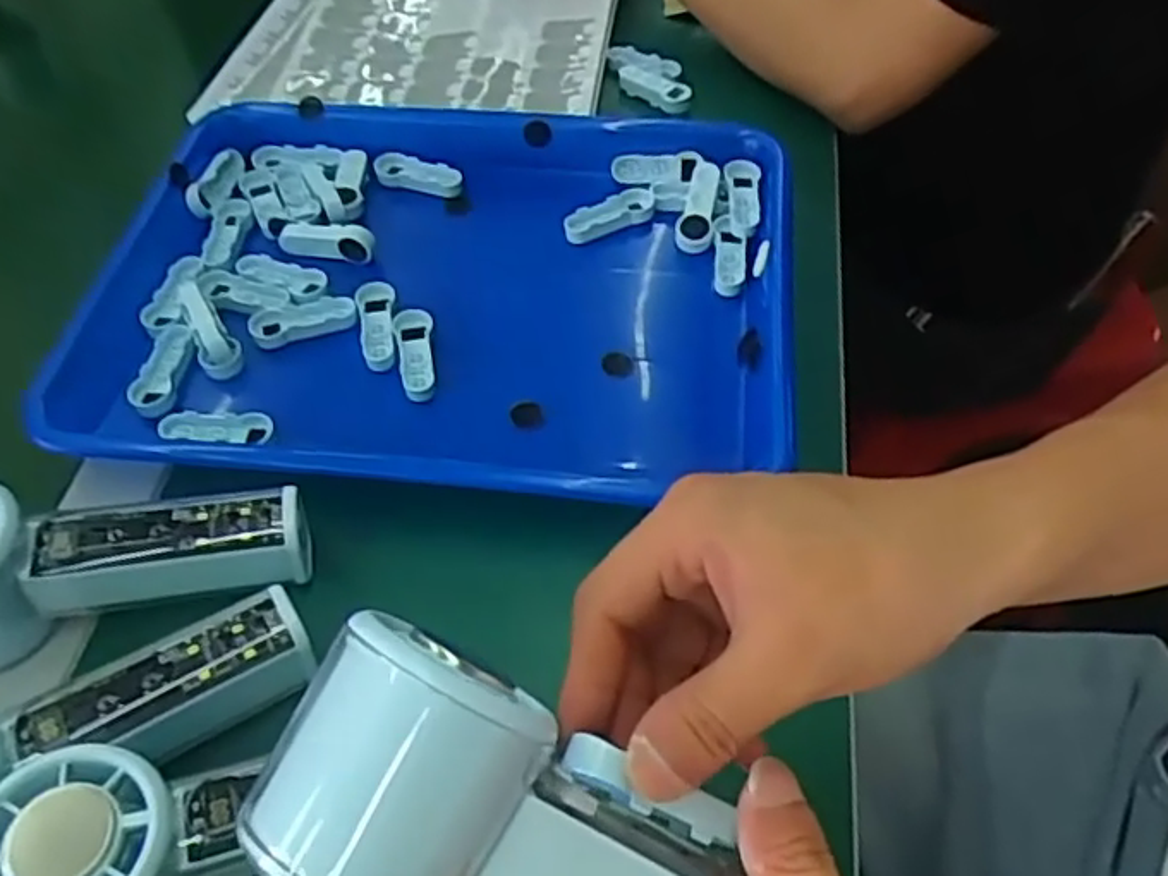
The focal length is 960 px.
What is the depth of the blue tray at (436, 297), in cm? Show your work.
Endpoints: (38, 369), (795, 403)
True size ≈ 37.6 cm
Size in pixels = √((795 − 38)² + (403 − 369)²) = 758 px
Depth = focal length × true size / size in pixels = 960 × 37.6 / 758 = 47.6 cm
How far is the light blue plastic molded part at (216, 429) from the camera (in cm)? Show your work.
Endpoints: (157, 427), (274, 429)
True size ≈ 5.3 cm
Size in pixels = √((274 − 157)² + (429 − 427)²) = 117 px
Depth = focal length × true size / size in pixels = 960 × 5.3 / 117 = 43.5 cm
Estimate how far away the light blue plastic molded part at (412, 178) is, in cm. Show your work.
Endpoints: (372, 166), (462, 184)
True size ≈ 5.2 cm
Size in pixels = √((462 − 372)² + (184 − 166)²) = 92 px
Depth = focal length × true size / size in pixels = 960 × 5.2 / 92 = 54.3 cm
